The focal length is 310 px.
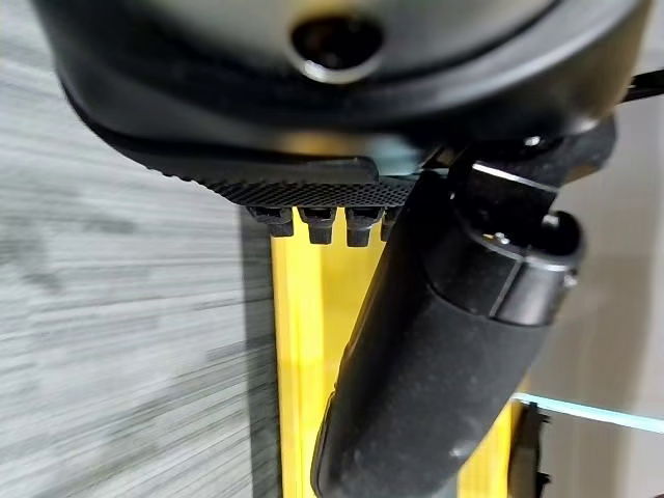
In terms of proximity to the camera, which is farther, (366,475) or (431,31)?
(366,475)

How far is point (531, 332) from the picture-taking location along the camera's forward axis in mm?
60

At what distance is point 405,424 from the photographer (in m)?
0.071

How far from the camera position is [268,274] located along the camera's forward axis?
863 mm

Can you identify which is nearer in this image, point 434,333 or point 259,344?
point 434,333

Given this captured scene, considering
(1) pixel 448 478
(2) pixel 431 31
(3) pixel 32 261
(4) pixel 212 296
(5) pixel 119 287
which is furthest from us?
(4) pixel 212 296

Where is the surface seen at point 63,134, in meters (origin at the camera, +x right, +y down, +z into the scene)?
(-0.465, -0.210, 0.508)

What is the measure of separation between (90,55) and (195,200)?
718 millimetres

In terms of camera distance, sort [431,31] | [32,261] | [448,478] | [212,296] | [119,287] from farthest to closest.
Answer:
[212,296] → [119,287] → [32,261] → [448,478] → [431,31]

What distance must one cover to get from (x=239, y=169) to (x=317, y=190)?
0.094ft

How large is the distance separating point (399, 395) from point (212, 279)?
0.737m

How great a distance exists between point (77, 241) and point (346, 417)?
2.113 feet

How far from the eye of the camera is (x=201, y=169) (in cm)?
6.6

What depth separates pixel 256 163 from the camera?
0.064 meters

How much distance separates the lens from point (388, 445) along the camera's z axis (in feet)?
0.242

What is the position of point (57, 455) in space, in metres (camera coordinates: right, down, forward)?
(-0.479, 0.321, 0.506)

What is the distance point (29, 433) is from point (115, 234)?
0.340m

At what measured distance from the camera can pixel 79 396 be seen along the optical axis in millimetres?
532

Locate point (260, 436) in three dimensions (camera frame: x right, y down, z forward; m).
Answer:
(-0.236, 0.479, 0.860)

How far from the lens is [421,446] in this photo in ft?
0.238

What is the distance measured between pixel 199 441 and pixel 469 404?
0.836 m

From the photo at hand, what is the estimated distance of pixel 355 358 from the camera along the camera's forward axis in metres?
0.074
